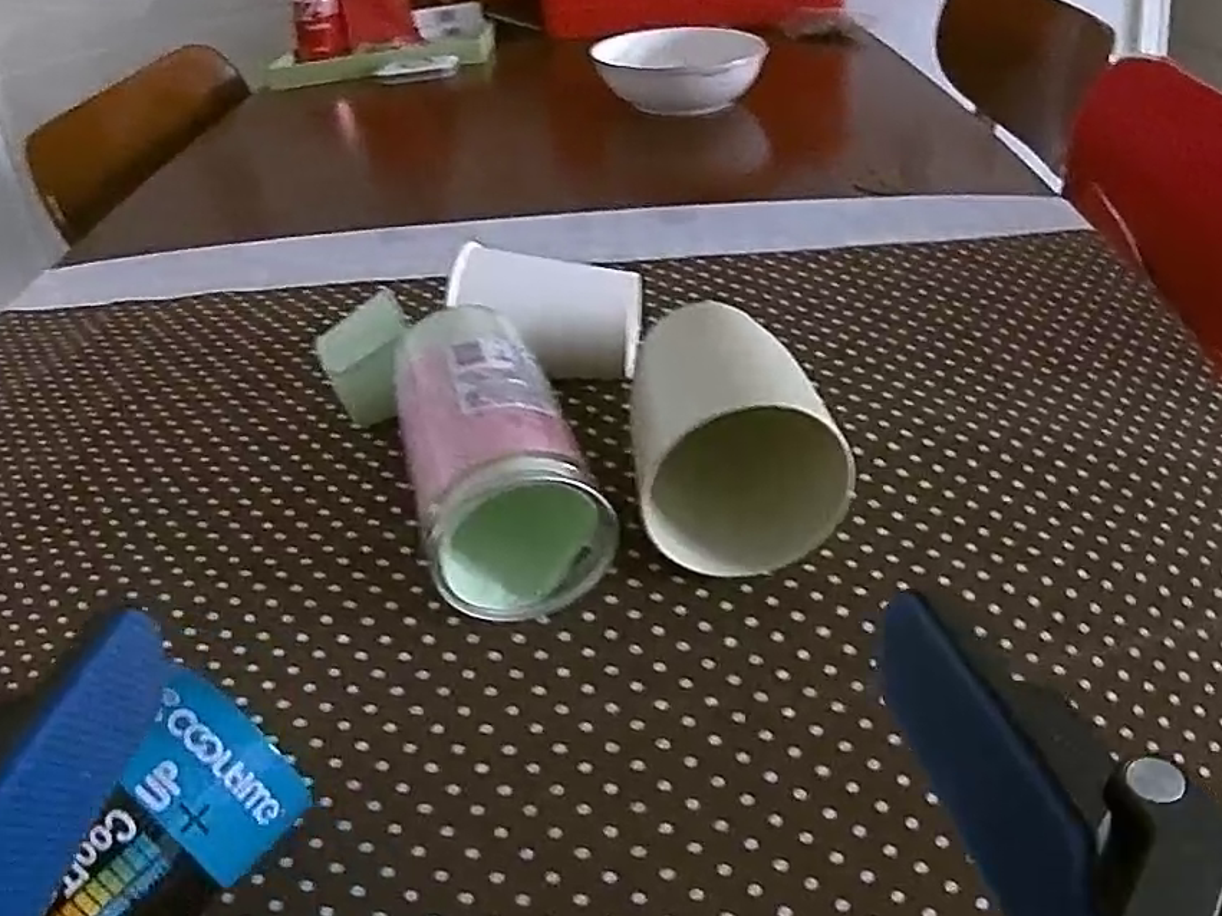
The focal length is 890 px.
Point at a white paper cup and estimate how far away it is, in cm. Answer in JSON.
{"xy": [743, 457], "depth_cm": 34.4}
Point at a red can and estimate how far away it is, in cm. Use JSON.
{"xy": [319, 23], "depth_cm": 116.8}
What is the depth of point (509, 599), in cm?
32.6
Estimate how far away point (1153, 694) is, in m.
0.241
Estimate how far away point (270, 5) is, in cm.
134.1
